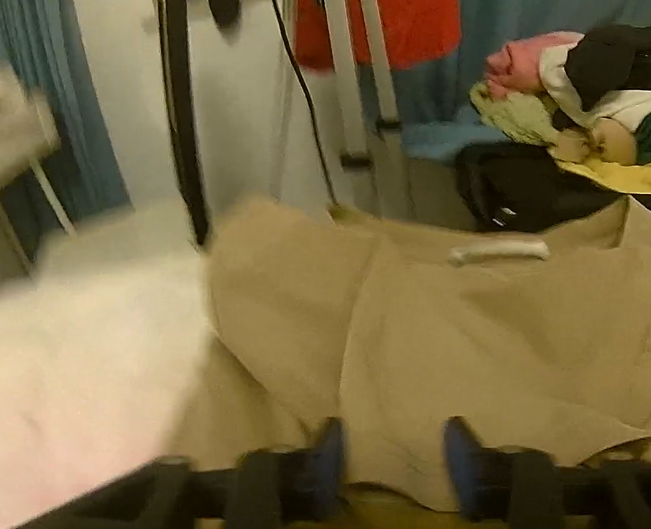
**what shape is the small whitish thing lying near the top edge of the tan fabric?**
Long and thin, like a short strip

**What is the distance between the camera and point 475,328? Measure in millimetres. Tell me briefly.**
177 mm, roughly.

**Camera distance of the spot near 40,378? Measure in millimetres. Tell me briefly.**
About 256 mm from the camera.

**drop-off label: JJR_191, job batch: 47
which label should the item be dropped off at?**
It should go to JJR_191.

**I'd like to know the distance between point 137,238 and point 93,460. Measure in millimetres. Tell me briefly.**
Estimated: 874 mm.

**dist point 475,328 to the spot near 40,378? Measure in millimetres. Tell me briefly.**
Approximately 246 mm.

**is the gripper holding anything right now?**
The jaws are open with tan fabric in front of them, and nothing is clearly gripped between them.

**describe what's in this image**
A wrist-camera view of dark gripper jaws over a piece of tan fabric, with a pile of mixed clothes, a black bag-like item, metal poles, a red cloth and blue curtains behind.

